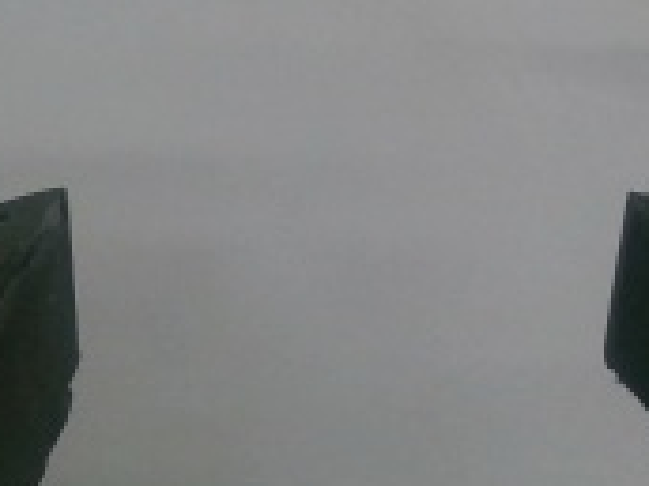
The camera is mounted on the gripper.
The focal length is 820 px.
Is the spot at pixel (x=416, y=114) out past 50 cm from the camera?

no

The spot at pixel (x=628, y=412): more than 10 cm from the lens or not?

yes

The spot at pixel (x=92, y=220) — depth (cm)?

16.5 cm

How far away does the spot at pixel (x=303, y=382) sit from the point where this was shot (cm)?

15.5 cm

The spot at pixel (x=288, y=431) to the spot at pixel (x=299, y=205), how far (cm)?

5.3 cm

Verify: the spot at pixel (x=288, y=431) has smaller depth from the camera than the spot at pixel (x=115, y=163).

yes

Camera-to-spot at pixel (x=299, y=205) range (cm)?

18.0 cm

